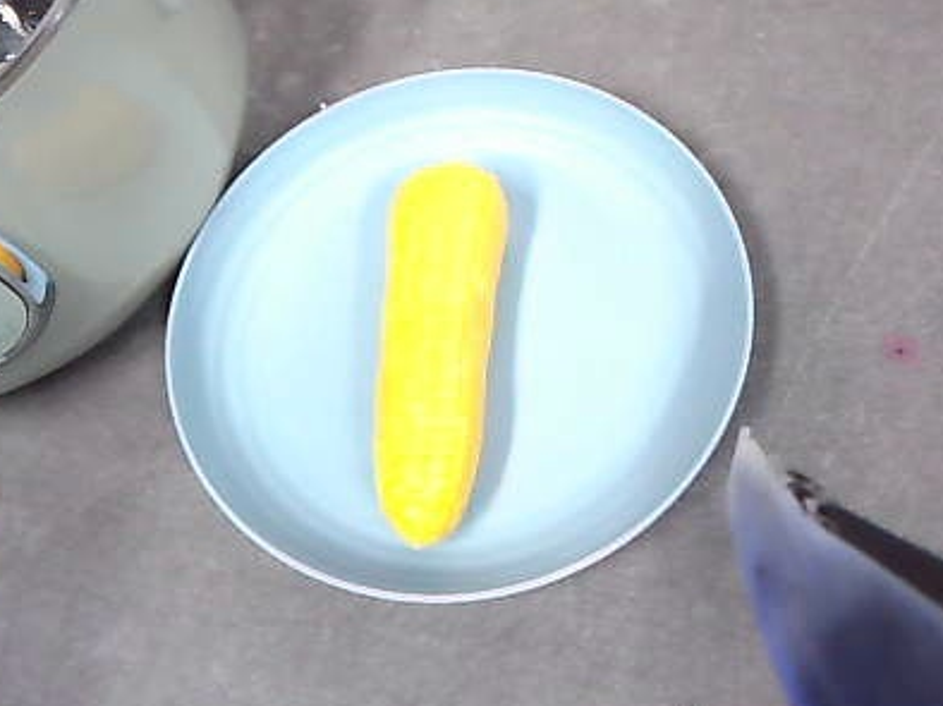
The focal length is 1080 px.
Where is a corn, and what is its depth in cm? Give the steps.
Position in the image: (451, 204)
Opposite edges: (426, 545), (452, 163)
Size in the image = sqrt((452 - 426)**2 + (545 - 163)**2) = 383 px
Actual size ~ 13.1 cm
Distance = focal length * actual size / size in the image = 1080 * 13.1 / 383 = 36.9 cm
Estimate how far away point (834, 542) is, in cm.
10.9
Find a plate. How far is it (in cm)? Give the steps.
Position in the image: (621, 353)
Opposite edges: (168, 335), (750, 335)
Size in the image = 750 - 168 = 582 px
Actual size ~ 19.7 cm
Distance = focal length * actual size / size in the image = 1080 * 19.7 / 582 = 36.6 cm
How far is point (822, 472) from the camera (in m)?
0.334
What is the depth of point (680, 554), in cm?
33.1
